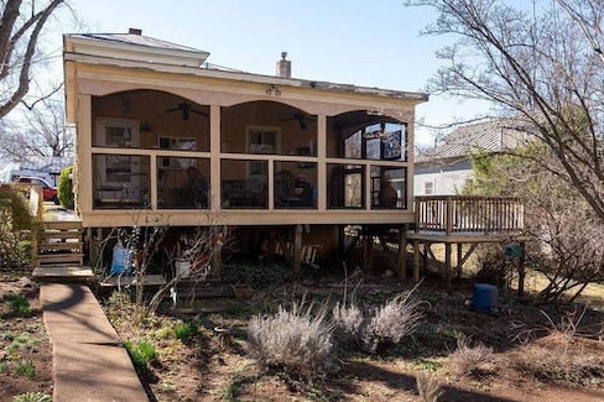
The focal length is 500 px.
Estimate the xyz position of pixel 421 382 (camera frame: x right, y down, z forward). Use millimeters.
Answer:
(1152, 1756, 4806)

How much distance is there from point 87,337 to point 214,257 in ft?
16.1

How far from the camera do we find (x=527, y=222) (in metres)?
10.7

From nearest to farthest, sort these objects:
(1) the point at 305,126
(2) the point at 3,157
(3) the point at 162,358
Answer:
(3) the point at 162,358 < (1) the point at 305,126 < (2) the point at 3,157

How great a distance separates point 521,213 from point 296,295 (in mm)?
5275

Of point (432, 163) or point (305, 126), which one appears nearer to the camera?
point (432, 163)

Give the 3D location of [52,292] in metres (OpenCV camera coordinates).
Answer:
(-3.56, 1.31, 7.14)

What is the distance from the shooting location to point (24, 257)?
970 centimetres

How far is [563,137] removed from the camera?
464cm

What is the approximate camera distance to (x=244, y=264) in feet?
37.0

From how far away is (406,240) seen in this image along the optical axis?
39.2 feet

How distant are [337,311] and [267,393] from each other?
2490mm

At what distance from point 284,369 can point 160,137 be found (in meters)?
8.72

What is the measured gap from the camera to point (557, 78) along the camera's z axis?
4353mm

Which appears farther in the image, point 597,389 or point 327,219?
point 327,219

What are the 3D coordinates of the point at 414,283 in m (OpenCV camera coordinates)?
(2.49, 1.84, 11.14)

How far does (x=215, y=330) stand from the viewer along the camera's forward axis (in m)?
6.44

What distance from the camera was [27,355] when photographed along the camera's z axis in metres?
4.60

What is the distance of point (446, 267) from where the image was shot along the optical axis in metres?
11.5

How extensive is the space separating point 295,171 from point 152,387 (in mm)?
8787

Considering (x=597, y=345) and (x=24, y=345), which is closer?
(x=24, y=345)

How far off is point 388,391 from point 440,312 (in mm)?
4105

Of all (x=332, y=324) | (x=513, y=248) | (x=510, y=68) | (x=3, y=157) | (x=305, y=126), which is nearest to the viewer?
(x=510, y=68)
